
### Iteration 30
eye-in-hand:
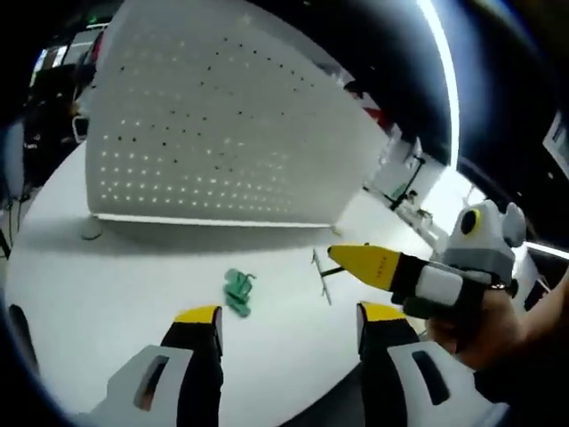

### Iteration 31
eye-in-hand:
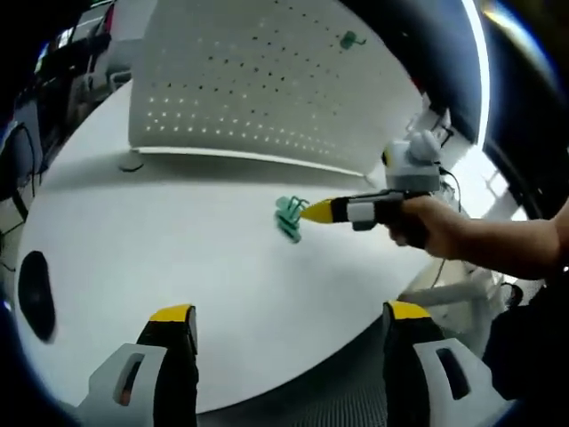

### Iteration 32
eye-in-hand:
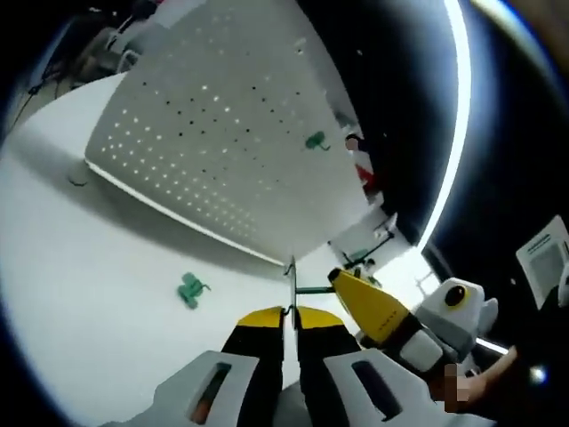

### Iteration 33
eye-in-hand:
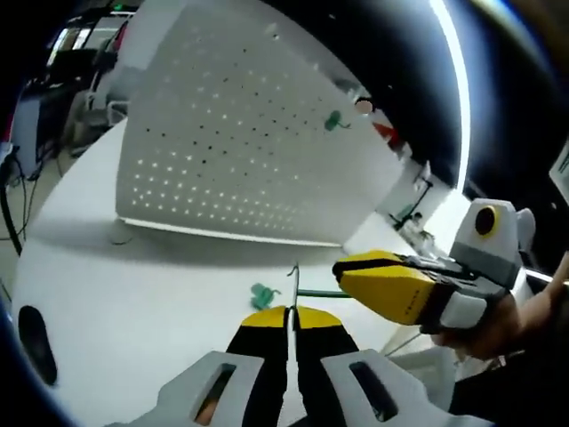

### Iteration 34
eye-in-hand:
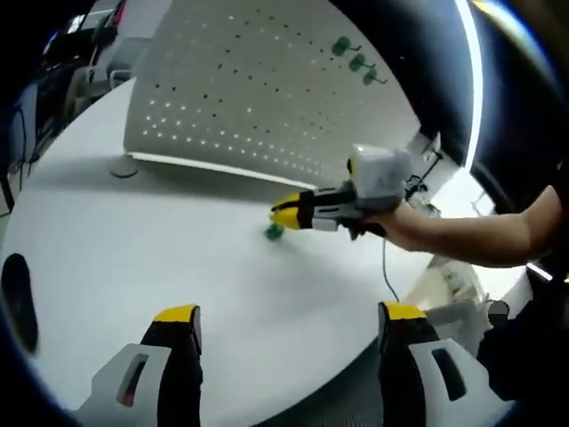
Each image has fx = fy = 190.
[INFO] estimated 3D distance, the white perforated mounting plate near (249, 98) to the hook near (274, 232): 0.217 m
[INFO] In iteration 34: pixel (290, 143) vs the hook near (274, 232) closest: the hook near (274, 232)
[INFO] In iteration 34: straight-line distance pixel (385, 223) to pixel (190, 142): 0.319 m
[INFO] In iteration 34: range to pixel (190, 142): 0.267 m
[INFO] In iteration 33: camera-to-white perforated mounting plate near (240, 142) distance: 0.276 m
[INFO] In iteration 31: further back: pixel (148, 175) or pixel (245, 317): pixel (148, 175)
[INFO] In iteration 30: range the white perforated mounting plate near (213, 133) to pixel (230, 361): 0.327 m
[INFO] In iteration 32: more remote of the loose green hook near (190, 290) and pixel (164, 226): pixel (164, 226)
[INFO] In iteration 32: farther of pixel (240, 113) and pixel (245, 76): pixel (240, 113)
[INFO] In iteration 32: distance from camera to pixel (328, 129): 0.333 m
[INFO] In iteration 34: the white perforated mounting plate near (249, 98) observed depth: 0.252 m
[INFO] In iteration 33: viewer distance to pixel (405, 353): 0.286 m
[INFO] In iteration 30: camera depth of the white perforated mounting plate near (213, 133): 0.264 m
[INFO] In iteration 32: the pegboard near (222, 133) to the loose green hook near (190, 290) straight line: 0.260 m
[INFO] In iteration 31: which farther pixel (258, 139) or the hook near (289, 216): pixel (258, 139)
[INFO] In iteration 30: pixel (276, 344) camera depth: 0.227 m
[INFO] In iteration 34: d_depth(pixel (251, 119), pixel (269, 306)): 0.079 m
